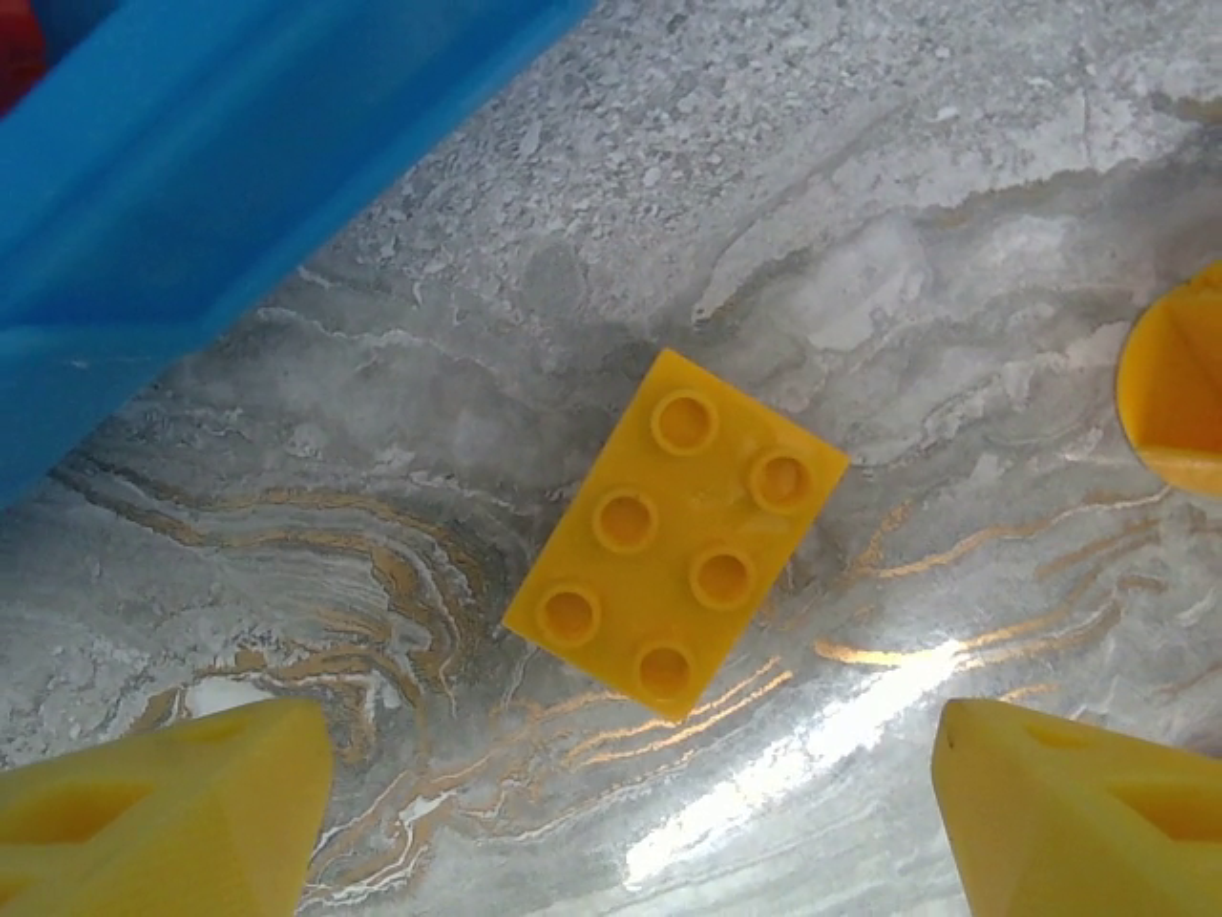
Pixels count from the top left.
Judging by the image, how wide do you think the yellow brick at column 674, row 532 is?

Something like 3.2cm.

What length does the yellow brick at column 674, row 532 have?

4.7cm end to end.

Which of these is closer to the viewer: the bin at column 230, row 153 or the yellow brick at column 674, row 532?

The bin sits closer.

